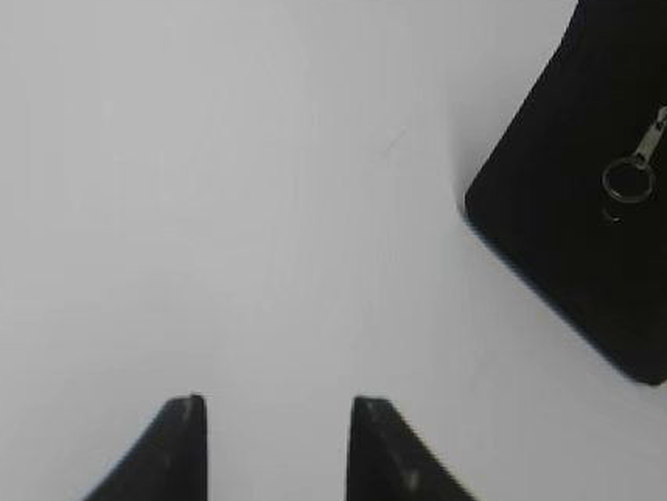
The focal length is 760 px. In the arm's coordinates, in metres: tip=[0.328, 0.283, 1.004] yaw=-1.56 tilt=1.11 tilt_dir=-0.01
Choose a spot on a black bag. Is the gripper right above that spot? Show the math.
Black bag: at (619, 198)
Spot straight below the gripper: below the image
Error right in the image ≈ 0.187 m
Error up in the image ≈ 0.234 m
Image right, in the arm's axes = (cos(yaw), sin(yaw)) = (cos(-1.56), sin(-1.56)) = (0.011, -1.000)
Image up, in the arm's axes = (-sin(yaw), cos(yaw)) = (1.000, 0.011)
Move = error right × image right + error up × image up = 0.187 × (0.011, -1.000) + 0.234 × (1.000, 0.011) = (0.236, -0.184) m
Goal = tip + move = (0.328, 0.283) + (0.236, -0.184) = (0.564, 0.099) m
Length of the move = √(0.236² + (-0.184)²) = 0.299 m
Lined up (within 0.02 m)? 0.299 ≥ 0.02, so no
